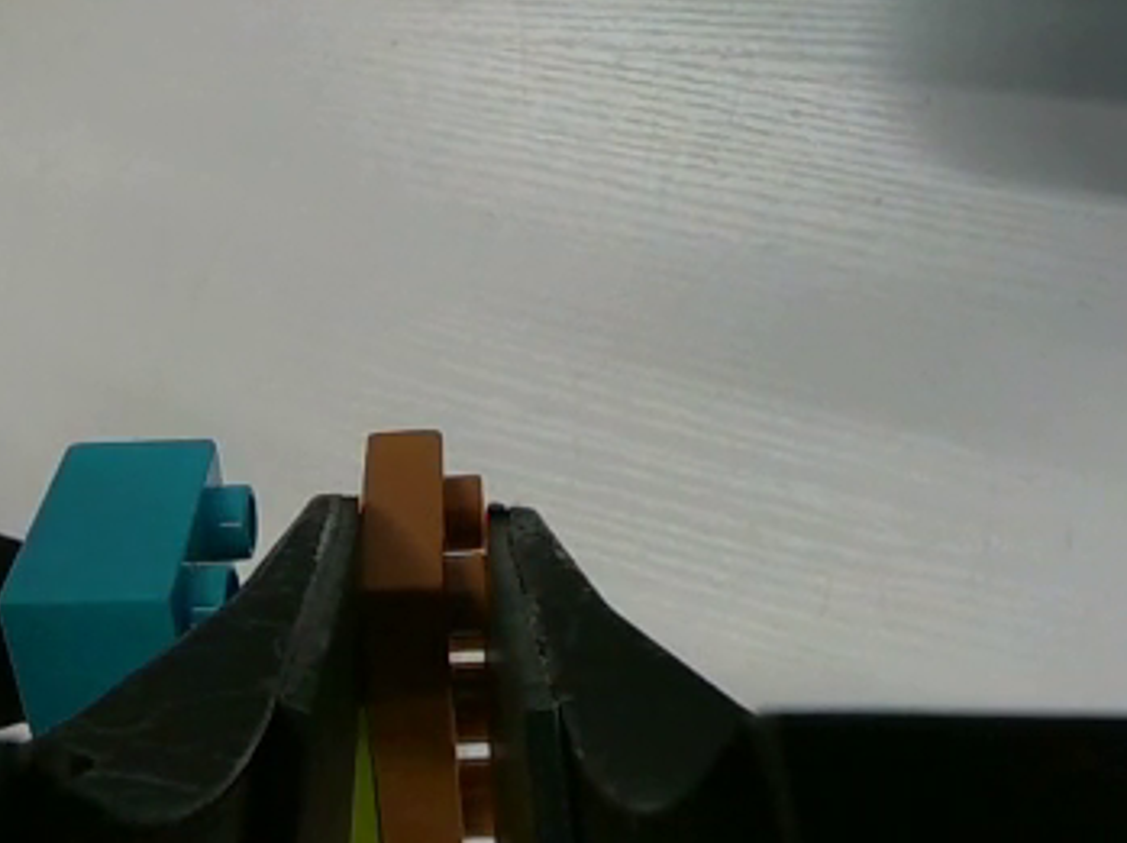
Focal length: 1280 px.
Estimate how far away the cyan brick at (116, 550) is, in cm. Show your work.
Real size: about 3.1 cm
Edges: (8, 636), (218, 470)
Apparent size = sqrt((218 - 8)^2 + (636 - 470)^2) = 268 px
Depth = focal length * real size / apparent size = 1280 * 3.1 / 268 = 14.8 cm
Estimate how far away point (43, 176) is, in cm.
41.6
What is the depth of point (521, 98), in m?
0.336
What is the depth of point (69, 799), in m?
0.041
